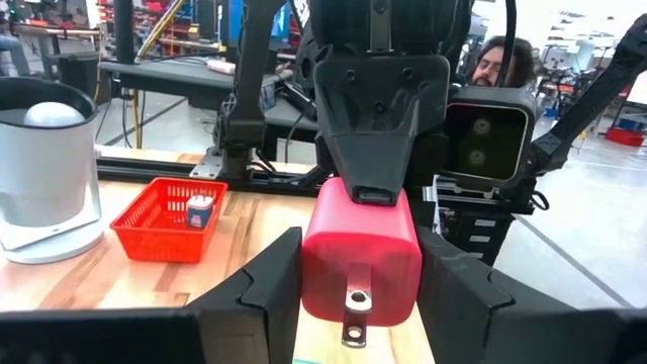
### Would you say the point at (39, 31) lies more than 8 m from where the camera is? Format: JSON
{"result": false}

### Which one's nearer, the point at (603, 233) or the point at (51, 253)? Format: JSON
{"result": "point at (51, 253)"}

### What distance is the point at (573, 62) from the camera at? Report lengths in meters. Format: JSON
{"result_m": 3.59}

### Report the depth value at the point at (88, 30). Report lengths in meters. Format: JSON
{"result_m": 3.43}

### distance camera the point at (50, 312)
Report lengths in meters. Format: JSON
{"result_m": 0.04}

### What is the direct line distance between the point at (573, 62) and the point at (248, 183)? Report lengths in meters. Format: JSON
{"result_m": 4.36}

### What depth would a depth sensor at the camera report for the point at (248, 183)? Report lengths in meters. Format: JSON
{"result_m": 0.63}

